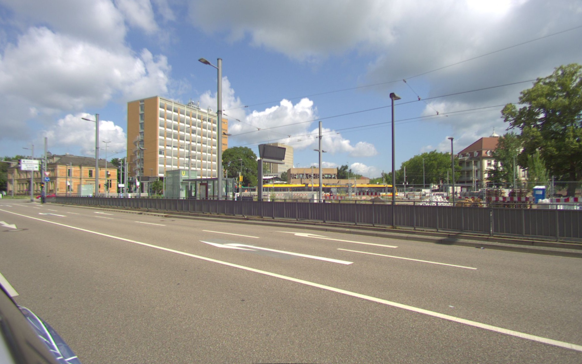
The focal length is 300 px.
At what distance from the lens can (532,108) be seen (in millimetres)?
54235

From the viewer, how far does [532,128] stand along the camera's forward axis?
52769 millimetres

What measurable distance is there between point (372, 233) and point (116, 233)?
8627 millimetres

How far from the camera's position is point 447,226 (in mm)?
9290

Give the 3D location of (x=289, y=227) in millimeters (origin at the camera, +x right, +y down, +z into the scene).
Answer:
(134, 1859, 12331)

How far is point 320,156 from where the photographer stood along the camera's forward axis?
25085mm

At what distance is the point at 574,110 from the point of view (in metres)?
44.3

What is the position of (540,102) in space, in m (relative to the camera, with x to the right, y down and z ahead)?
(38.78, -11.67, 46.27)

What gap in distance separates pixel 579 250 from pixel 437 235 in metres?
3.15

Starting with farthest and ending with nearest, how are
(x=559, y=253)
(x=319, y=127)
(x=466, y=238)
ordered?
(x=319, y=127) → (x=466, y=238) → (x=559, y=253)

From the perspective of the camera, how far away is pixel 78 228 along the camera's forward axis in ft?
37.7

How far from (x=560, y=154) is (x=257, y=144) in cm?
5182

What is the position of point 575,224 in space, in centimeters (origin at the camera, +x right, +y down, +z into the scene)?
(718, 105, 751)

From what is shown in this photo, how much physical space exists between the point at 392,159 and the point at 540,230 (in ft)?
14.6

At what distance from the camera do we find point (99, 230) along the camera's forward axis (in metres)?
11.1

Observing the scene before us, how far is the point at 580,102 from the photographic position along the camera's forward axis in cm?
4240

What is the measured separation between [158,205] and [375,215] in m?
16.0

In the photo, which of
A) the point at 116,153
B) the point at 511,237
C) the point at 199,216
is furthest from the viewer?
the point at 116,153

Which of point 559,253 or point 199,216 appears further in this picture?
point 199,216

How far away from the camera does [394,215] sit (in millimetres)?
10404

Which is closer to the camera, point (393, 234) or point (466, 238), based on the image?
point (466, 238)

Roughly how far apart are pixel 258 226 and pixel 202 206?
20.3 feet

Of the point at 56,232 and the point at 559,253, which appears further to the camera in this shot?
the point at 56,232
